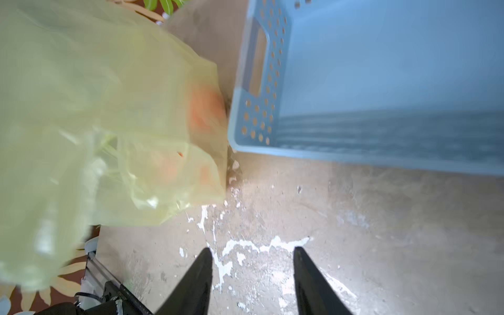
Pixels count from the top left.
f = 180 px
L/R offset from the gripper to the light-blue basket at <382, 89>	5.4 inches right.
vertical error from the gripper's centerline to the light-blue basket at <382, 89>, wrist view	2.5 inches up.
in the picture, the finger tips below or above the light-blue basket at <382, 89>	Below.
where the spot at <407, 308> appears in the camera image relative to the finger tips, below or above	Below.
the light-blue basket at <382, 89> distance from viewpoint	7.3 inches.
